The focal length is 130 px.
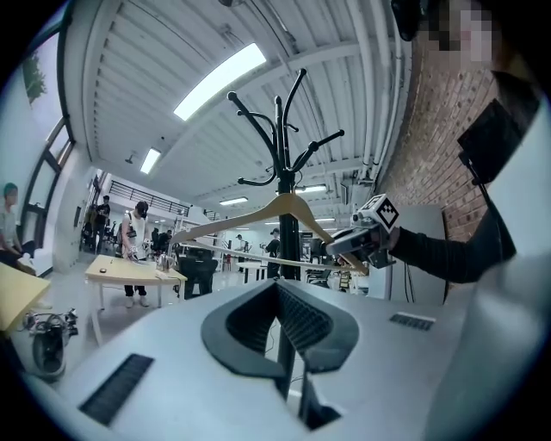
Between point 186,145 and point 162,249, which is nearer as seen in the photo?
point 186,145

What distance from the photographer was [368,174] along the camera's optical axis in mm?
2112

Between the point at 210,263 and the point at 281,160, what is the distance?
1.746 meters

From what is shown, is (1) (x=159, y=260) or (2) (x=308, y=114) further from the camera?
(2) (x=308, y=114)

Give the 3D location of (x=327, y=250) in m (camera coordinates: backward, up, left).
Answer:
(-0.255, -0.064, -0.108)

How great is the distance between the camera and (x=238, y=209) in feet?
14.546

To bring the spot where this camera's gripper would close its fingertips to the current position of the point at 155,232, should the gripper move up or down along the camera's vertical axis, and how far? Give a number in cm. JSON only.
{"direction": "down", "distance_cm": 47.7}

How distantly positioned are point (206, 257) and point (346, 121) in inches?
107.14

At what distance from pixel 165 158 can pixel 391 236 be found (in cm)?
319.0

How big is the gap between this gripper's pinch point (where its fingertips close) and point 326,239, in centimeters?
17.9

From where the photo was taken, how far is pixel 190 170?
9.122ft

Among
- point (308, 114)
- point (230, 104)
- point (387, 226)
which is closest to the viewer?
point (387, 226)

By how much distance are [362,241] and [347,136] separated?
2.263 m

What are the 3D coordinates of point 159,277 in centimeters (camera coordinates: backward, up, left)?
(-98.6, -59.0, 116.6)

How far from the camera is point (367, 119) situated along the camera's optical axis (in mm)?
1078

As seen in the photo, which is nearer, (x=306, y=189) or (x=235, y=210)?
(x=306, y=189)

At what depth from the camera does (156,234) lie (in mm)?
3984

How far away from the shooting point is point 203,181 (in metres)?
3.315

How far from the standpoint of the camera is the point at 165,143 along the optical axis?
1767 mm

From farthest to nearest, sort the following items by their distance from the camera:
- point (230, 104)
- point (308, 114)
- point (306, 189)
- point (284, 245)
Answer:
1. point (306, 189)
2. point (308, 114)
3. point (230, 104)
4. point (284, 245)

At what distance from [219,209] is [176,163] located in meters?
2.096

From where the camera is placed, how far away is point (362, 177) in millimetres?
2156

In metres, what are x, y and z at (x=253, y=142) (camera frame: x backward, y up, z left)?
(-2.036, 1.327, 0.378)

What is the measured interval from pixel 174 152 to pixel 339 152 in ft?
9.938

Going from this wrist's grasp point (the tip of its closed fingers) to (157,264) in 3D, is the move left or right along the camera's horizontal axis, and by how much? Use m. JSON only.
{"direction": "left", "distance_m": 1.422}

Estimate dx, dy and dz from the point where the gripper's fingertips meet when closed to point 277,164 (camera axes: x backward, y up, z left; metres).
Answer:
(-0.221, 0.199, 0.002)

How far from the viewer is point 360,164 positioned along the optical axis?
6.907 feet
